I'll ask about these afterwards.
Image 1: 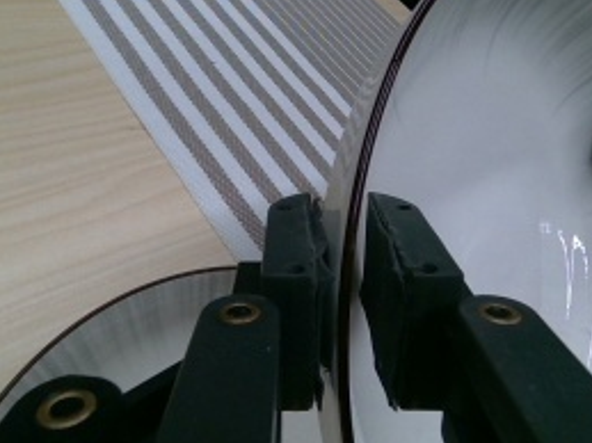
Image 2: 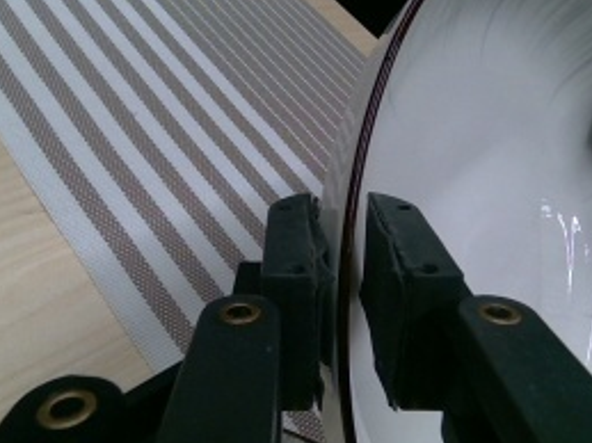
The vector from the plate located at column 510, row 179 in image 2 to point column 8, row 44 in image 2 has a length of 283 mm.
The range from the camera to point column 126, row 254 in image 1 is 220 mm.
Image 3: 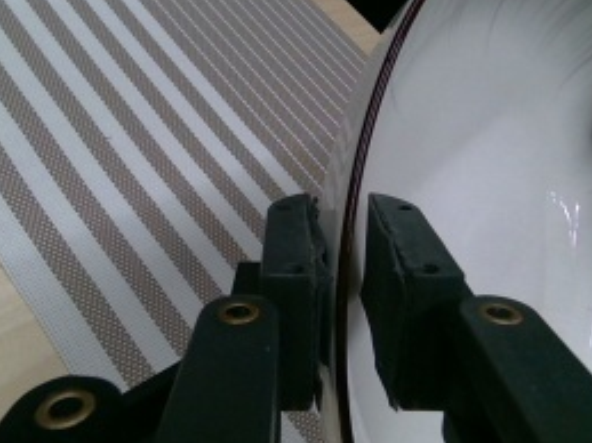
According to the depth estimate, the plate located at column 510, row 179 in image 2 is 174 mm from the camera.
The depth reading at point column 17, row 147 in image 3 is 229 mm.
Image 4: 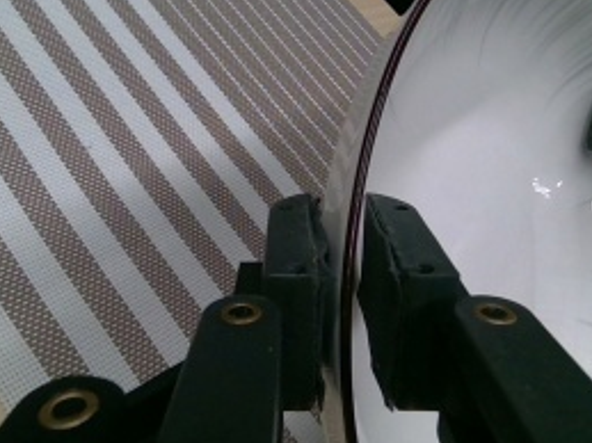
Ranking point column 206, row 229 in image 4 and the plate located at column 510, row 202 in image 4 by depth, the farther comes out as point column 206, row 229 in image 4.
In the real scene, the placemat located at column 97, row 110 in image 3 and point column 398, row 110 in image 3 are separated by 185 mm, point to point.
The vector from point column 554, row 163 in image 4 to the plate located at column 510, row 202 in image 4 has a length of 25 mm.
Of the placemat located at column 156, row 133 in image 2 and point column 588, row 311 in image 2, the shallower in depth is point column 588, row 311 in image 2.
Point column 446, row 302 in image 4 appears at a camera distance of 75 mm.
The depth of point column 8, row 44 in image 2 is 286 mm.
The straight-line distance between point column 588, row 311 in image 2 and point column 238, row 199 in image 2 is 178 mm.
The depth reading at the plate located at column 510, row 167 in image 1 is 176 mm.
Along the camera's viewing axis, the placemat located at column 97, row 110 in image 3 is 259 mm out.
